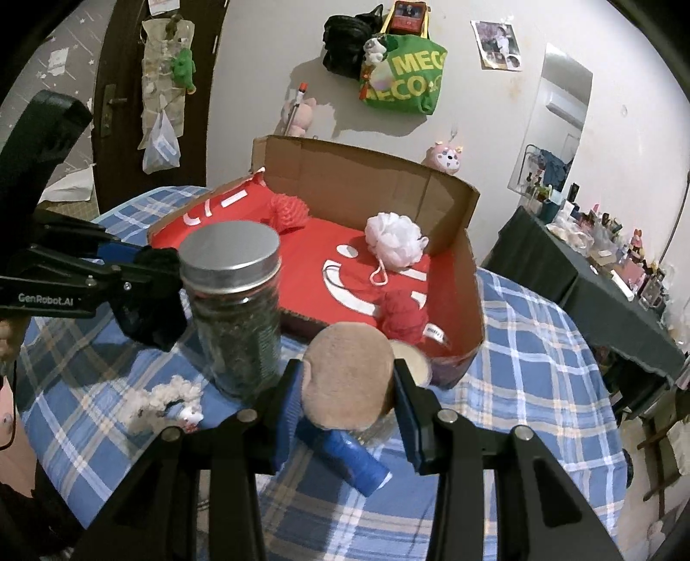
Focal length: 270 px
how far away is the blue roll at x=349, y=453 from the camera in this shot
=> ~0.159 meters
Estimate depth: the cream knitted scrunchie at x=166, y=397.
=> ~0.145 meters
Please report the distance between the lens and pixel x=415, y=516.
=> ~0.136 meters
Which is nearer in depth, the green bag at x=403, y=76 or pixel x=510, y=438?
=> pixel x=510, y=438
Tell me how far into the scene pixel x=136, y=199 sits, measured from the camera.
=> ~0.431 meters
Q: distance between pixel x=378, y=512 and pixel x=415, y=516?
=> ~0.028 meters
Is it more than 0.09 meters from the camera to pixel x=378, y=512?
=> yes
